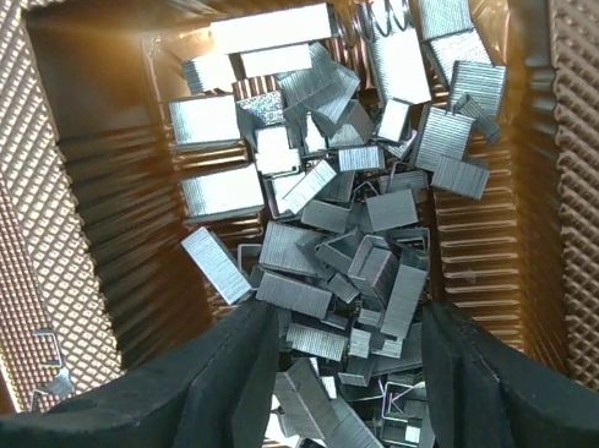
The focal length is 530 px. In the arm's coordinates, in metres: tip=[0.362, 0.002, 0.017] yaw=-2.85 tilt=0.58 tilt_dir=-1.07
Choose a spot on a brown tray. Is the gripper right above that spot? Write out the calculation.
Brown tray: pixel (15, 159)
Spot straight below the gripper: (350, 302)
Gap right in the picture ≈ -0.063 m
Gap up in the picture ≈ 0.046 m
Picture right, in the arm's axes = (cos(yaw), sin(yaw)) = (cos(-2.85), sin(-2.85)) = (-0.958, -0.287)
Picture up, in the arm's axes = (-sin(yaw), cos(yaw)) = (0.287, -0.958)
Move = gap right · picture right + gap up · picture up = -0.063 · (-0.958, -0.287) + 0.046 · (0.287, -0.958) = (0.074, -0.026) m
Target = tip + move = (0.362, 0.002) + (0.074, -0.026) = (0.436, -0.024) m
Length of the move = √(0.074² + (-0.026)²) = 0.078 m
Lined up (within 0.02 m)? 0.078 ≥ 0.02, so no
